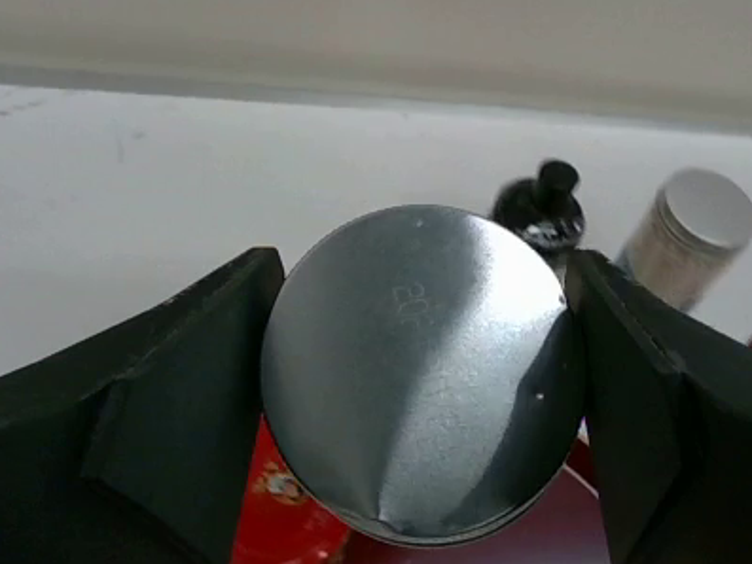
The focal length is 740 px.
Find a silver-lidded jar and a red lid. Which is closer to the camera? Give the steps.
Silver-lidded jar: at (701, 220), depth ≈ 42.1 cm
Red lid: at (290, 534), depth ≈ 28.3 cm
Depths: 28.3 < 42.1
Closer to the camera: red lid
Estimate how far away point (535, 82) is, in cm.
67.9
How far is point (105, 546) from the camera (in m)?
0.076
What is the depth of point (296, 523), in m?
0.286
